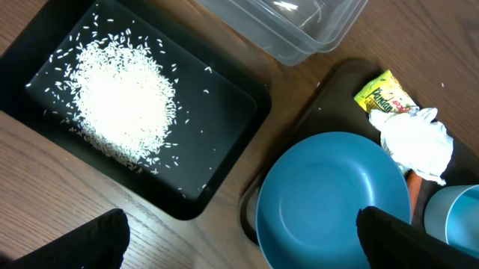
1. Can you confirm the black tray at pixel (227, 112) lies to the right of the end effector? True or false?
false
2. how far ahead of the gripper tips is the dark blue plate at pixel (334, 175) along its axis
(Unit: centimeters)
21.0 cm
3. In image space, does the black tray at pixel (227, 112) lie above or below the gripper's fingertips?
above
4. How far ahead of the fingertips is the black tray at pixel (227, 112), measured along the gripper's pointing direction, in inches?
9.2 in
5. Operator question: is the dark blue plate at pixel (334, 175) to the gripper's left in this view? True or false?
false
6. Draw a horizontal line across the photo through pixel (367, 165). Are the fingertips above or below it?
below
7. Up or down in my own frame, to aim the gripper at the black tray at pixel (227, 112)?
down
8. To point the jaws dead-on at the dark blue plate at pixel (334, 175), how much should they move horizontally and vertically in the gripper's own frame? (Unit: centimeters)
right 13.2 cm, down 12.8 cm
